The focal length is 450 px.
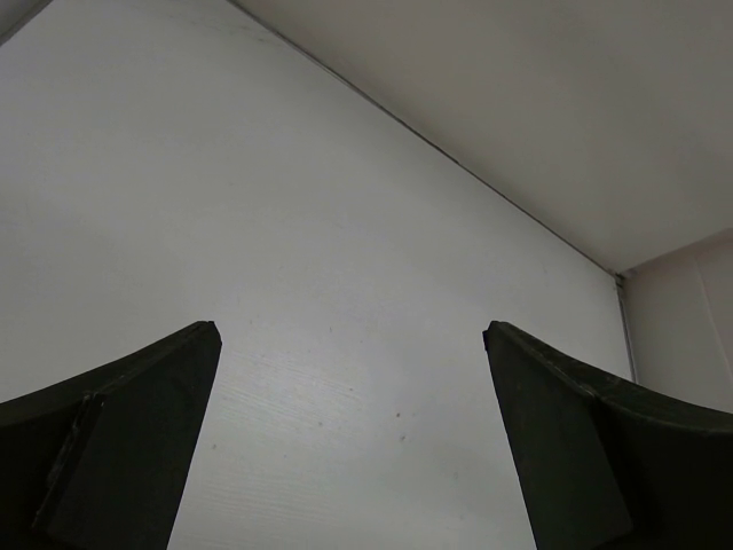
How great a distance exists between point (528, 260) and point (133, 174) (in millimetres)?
666

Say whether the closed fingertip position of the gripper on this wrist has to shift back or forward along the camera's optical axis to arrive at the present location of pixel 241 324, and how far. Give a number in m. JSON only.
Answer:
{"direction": "forward", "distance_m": 0.318}

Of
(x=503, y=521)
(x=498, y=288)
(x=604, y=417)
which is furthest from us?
(x=498, y=288)

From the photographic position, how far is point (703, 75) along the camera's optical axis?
2.133 ft

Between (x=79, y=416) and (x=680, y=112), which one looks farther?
(x=680, y=112)

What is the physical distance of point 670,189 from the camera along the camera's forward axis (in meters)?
0.832

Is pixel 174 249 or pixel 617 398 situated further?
pixel 174 249

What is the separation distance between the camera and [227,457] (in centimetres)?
41.0

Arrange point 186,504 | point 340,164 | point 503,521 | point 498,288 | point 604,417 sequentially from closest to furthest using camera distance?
point 604,417, point 186,504, point 503,521, point 340,164, point 498,288

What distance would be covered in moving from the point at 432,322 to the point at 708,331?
2.120 ft

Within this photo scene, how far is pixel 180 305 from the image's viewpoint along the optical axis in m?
0.438

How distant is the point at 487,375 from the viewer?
0.655 m

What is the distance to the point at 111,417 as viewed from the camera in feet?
0.290

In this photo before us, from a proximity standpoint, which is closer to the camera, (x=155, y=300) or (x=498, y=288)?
(x=155, y=300)

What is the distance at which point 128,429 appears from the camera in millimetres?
95

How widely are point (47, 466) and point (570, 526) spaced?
3.82 inches

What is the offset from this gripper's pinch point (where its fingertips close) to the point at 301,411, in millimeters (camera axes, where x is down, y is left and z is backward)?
(120, 65, -319)

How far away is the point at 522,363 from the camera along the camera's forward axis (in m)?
0.117

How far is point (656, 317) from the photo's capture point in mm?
985

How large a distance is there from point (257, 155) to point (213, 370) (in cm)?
46.8

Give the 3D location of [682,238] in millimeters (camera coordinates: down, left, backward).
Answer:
(-89, -657, -933)

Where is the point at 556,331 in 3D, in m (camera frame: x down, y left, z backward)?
(0.090, -0.335, -0.803)

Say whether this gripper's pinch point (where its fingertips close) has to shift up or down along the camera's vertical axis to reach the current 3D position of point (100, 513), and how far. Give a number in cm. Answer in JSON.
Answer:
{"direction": "down", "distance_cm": 2.8}

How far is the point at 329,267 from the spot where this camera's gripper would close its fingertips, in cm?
41.7

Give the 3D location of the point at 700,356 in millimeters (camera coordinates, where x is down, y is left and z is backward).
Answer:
(150, -657, -881)

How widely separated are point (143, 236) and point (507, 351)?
0.415 meters

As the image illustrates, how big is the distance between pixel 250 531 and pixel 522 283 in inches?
23.40
